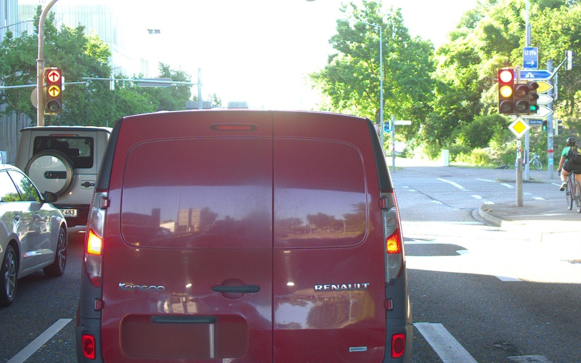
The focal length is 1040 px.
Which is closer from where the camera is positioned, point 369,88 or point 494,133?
point 369,88

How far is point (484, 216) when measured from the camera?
25115mm

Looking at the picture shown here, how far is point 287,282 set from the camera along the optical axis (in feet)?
16.6

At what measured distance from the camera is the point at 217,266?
507 cm

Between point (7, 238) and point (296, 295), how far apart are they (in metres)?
5.65

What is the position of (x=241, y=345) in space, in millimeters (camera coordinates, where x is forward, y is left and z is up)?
(5051, 238, -793)

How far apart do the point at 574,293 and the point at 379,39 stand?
198ft

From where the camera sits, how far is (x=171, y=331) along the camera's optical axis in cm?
509

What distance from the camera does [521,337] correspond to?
8.89m

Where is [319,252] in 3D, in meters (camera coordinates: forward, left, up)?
(5.08, -0.14, -0.35)

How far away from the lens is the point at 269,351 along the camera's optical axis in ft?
16.6

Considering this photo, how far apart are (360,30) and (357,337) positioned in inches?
2701

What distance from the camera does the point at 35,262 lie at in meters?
11.0

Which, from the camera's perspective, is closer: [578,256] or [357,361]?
[357,361]

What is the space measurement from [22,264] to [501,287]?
17.8ft

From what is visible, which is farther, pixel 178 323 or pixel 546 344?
pixel 546 344

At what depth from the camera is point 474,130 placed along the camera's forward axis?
79.3 m

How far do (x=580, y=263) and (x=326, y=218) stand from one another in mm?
10619

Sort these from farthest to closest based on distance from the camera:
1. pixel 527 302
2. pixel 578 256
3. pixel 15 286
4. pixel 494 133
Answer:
1. pixel 494 133
2. pixel 578 256
3. pixel 527 302
4. pixel 15 286

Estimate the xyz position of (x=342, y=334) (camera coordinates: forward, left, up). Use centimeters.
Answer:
(509, -25, -74)

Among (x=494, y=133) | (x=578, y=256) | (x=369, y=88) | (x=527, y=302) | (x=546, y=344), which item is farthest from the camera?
(x=494, y=133)

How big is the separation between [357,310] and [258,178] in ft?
2.65

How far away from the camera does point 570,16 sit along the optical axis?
6992 cm
